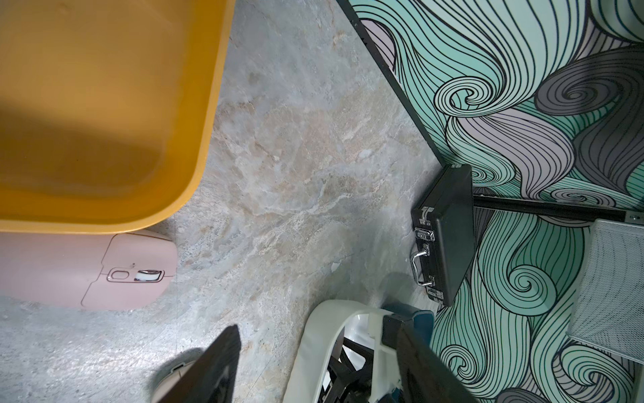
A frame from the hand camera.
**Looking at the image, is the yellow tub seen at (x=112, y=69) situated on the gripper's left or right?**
Left.

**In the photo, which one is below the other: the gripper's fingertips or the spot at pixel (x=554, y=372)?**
The spot at pixel (x=554, y=372).

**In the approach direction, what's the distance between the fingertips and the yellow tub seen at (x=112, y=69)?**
12.6 centimetres.

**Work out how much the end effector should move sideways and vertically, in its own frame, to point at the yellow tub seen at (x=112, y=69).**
Left 14.9 centimetres and up 9.7 centimetres.

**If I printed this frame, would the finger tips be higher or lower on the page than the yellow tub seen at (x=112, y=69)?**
Lower.

